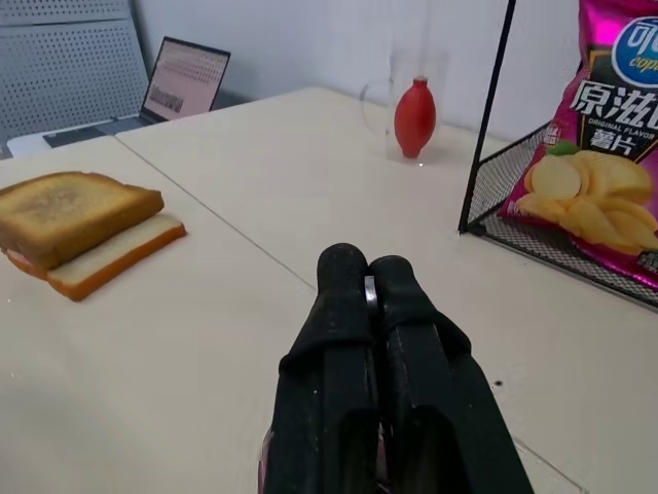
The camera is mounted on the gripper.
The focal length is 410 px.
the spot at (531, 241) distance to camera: 34 cm
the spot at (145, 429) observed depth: 21 cm
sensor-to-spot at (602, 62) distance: 26 cm
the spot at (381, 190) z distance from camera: 42 cm
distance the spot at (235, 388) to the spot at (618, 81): 30 cm
